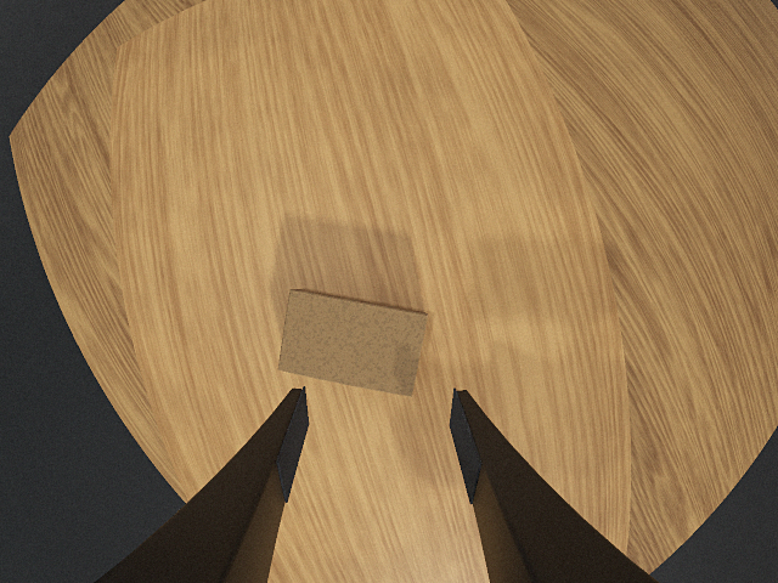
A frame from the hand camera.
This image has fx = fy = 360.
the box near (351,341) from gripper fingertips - 4.5 inches
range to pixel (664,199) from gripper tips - 11.7 inches
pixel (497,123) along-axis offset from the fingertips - 6.8 inches
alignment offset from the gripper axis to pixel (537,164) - Right 4.6 inches and up 3.5 inches
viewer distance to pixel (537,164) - 9.6 inches
